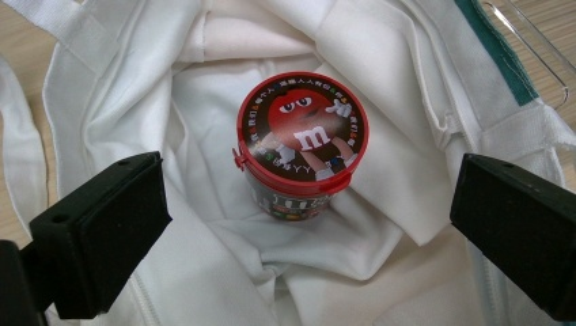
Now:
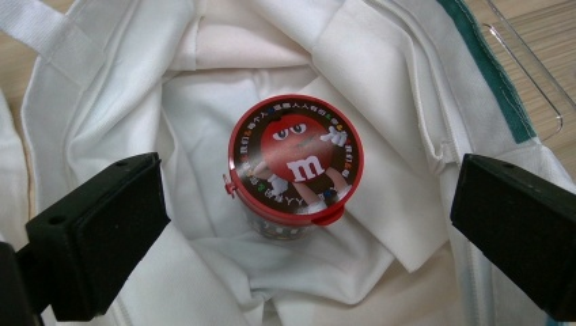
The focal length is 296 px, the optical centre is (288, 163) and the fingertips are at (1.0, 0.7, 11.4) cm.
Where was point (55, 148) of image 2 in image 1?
[73, 130]
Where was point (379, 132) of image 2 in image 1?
[384, 113]
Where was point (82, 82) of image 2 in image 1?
[97, 69]
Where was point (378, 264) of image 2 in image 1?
[387, 240]
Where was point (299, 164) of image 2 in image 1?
[306, 134]
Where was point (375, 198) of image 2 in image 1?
[382, 178]
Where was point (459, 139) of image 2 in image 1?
[463, 109]
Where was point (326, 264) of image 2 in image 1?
[336, 243]
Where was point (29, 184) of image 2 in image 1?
[47, 174]
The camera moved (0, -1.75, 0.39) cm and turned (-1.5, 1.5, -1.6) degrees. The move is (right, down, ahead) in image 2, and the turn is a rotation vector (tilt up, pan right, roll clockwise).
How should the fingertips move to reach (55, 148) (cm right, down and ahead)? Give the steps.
Match in image 1: (73, 130)
Lens distortion: small
Corrected for the turn = (73, 130) rotated by (1.5, -1.5, 1.6) degrees = (61, 115)
Shift in y = 115 - 148 = -33 px
Pixels from centre = 115 - 163 = -48 px
Depth = (focal length * move down - pixels from centre * move ahead) / shift = (296 * (-1.75) - (-48) * 0.39) / (-33) = (-518 - (-18.72)) / (-33) = -499.28 / (-33) = 15.1 cm
Right of the camera = (x - centre x) * depth / focal length = (55 - 288) * 15.1 / 296 = -11.9 cm
Down from the camera = (y - centre y) * depth / focal length = (148 - 163) * 15.1 / 296 = -0.8 cm
From the fingertips = (right, down, depth) - fingertips = (-11.9, -0.8, 15.1) - (1.0, 0.7, 11.4) = (-12.9, -1.5, 3.7) cm
Between the fingers? no
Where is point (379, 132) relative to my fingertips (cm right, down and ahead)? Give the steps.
Match in image 1: (384, 113)
Lens distortion: small
Corrected for the turn = (384, 113) rotated by (1.5, -1.5, 1.6) degrees = (377, 108)
Shift in y = 108 - 132 = -24 px
Pixels from centre = 108 - 163 = -55 px
Depth = (focal length * move down - pixels from centre * move ahead) / shift = (296 * (-1.75) - (-55) * 0.39) / (-24) = (-518 - (-21.45)) / (-24) = -496.55 / (-24) = 20.7 cm
Right of the camera = (x - centre x) * depth / focal length = (379 - 288) * 20.7 / 296 = 6.4 cm
Down from the camera = (y - centre y) * depth / focal length = (132 - 163) * 20.7 / 296 = -2.2 cm
From the fingertips = (right, down, depth) - fingertips = (6.4, -2.2, 20.7) - (1.0, 0.7, 11.4) = (5.4, -2.9, 9.3) cm
Between the fingers? no
